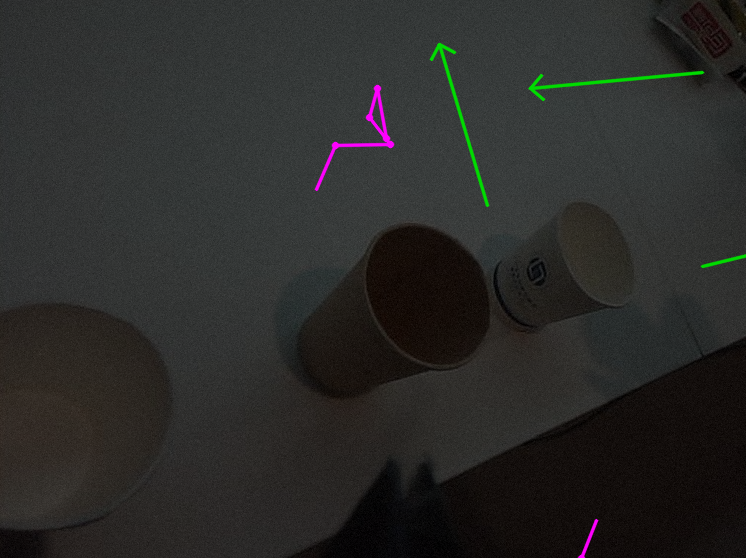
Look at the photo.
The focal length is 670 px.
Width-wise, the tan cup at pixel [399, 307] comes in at 6.6cm.
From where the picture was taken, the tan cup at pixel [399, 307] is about 38.0cm away.
